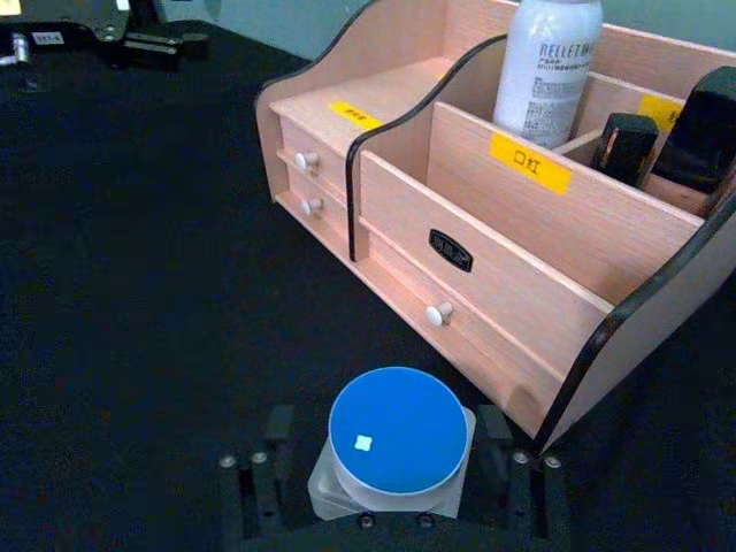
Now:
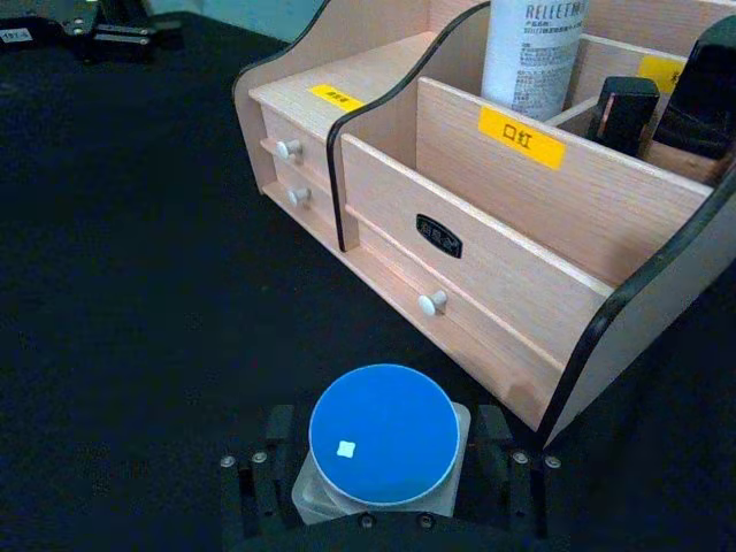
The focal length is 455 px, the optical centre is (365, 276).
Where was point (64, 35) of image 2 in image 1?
[96, 40]
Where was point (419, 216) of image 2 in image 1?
[432, 231]
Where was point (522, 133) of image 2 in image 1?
[531, 160]
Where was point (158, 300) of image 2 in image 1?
[172, 299]
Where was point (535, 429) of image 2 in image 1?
[533, 436]
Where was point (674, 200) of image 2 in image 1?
[669, 228]
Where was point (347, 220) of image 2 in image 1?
[360, 231]
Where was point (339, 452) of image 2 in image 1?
[357, 445]
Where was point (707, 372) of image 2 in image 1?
[693, 390]
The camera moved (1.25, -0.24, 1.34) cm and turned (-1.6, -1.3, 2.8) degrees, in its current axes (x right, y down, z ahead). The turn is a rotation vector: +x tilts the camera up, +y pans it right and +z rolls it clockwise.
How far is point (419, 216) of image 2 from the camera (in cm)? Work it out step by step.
Same point in image 1: (432, 231)
Lens distortion: small
With the camera's turn undone = (432, 231) rotated by (1.6, 1.3, -2.8) degrees = (440, 214)
Disparity in x = 440 - 419 = 21 px
Pixels from centre = 440 - 365 = 75 px
Depth = (focal length * move right - pixels from centre * move ahead) / disparity = (455 * 1.25 - 75 * 1.34) / 21 = (568.75 - 100.5) / 21 = 468.25 / 21 = 22.3 cm
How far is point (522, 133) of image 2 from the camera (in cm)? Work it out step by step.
Same point in image 1: (531, 160)
Lens distortion: small
With the camera's turn undone = (531, 160) rotated by (1.6, 1.3, -2.8) degrees = (538, 137)
Disparity in x = 538 - 522 = 16 px
Pixels from centre = 538 - 365 = 173 px
Depth = (focal length * move right - pixels from centre * move ahead) / disparity = (455 * 1.25 - 173 * 1.34) / 16 = (568.75 - 231.82) / 16 = 336.93 / 16 = 21.1 cm
